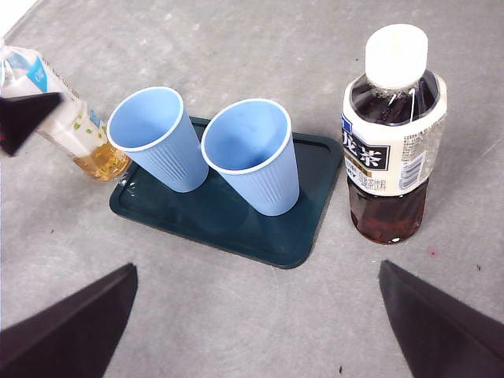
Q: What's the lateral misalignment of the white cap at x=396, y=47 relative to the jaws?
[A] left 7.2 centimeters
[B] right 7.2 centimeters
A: B
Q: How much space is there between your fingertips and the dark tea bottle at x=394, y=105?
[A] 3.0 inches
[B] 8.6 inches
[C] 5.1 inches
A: C
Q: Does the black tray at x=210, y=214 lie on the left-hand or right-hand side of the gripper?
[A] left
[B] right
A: A
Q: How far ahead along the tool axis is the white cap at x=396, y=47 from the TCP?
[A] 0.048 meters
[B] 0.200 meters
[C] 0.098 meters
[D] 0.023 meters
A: C
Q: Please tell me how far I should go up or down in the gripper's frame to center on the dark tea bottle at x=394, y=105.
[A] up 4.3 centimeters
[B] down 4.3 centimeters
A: A
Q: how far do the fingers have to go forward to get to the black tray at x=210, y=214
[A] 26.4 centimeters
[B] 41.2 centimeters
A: A
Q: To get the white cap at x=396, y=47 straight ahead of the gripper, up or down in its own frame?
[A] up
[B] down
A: A
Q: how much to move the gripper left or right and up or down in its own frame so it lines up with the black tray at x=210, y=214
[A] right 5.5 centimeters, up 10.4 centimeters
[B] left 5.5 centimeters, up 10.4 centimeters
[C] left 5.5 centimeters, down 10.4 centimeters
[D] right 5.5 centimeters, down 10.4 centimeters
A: C
